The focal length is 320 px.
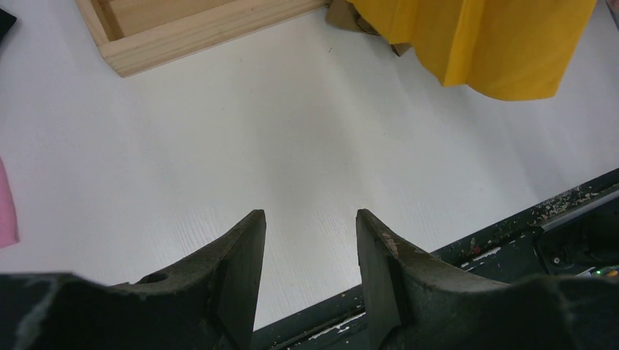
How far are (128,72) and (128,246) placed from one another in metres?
0.205

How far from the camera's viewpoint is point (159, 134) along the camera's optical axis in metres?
0.378

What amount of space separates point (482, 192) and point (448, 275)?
1.413 feet

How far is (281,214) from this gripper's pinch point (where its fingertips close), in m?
0.248

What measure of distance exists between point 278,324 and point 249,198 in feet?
0.510

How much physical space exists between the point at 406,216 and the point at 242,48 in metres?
0.310

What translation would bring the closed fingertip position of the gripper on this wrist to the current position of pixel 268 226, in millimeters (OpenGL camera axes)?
(-55, -43, -239)

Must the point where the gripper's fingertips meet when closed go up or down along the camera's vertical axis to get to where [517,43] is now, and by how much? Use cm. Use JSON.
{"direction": "up", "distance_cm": 13.0}

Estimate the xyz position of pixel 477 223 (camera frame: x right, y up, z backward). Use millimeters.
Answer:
(229, -67, -442)

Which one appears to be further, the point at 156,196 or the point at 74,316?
the point at 156,196

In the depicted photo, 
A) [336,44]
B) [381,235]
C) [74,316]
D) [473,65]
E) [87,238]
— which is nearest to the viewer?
[74,316]

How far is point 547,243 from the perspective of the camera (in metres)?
0.447

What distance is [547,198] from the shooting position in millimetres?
468

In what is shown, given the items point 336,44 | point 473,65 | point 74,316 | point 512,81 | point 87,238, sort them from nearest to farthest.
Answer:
point 74,316, point 512,81, point 473,65, point 87,238, point 336,44

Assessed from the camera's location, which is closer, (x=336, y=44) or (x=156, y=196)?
(x=156, y=196)

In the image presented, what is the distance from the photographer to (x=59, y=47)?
36.9 centimetres

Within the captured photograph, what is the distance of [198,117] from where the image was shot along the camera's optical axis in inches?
15.28

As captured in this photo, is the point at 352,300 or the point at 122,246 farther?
the point at 352,300

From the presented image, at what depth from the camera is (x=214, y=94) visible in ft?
1.297

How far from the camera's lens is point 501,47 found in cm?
27.2

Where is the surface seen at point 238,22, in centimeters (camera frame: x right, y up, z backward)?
(-9.3, 18.6, -38.1)

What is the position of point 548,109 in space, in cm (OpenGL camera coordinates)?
(36.6, 10.5, -48.8)

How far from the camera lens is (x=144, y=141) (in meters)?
0.374

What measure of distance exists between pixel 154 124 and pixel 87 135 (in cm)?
7.4

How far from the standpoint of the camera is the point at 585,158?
0.490 meters

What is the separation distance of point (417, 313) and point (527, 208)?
49.5 cm

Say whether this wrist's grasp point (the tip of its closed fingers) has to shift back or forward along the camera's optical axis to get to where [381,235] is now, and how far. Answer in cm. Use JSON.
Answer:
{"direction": "back", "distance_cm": 4.4}
